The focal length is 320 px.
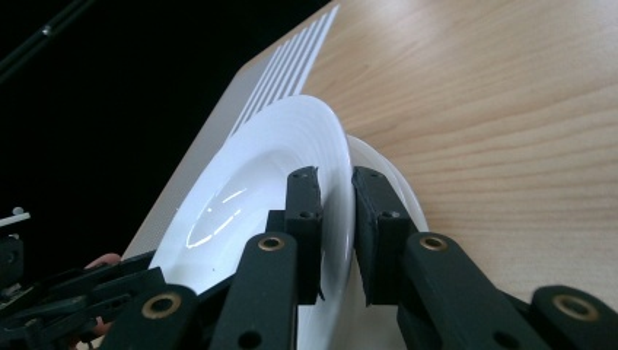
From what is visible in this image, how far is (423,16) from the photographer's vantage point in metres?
0.281

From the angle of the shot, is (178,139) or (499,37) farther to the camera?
(178,139)

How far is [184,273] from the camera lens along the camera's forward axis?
222mm

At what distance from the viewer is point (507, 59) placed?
7.29 inches

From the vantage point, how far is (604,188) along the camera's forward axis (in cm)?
11.7

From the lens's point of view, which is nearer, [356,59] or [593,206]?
[593,206]

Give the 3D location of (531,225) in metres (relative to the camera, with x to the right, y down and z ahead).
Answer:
(0.090, 0.020, 0.127)

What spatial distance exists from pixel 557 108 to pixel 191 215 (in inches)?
9.03

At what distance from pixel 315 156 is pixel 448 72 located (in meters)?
0.130

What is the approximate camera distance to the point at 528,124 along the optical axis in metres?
0.153

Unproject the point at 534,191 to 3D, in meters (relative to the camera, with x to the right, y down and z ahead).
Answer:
(0.096, 0.007, 0.133)

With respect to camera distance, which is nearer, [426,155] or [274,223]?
[274,223]

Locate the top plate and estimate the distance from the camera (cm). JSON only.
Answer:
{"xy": [270, 168], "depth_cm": 20.0}

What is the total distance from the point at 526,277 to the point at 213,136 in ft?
1.599

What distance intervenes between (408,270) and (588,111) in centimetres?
13.0

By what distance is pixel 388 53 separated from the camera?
0.939 ft

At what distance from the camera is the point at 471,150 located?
166mm

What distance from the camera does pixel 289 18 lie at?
1366mm
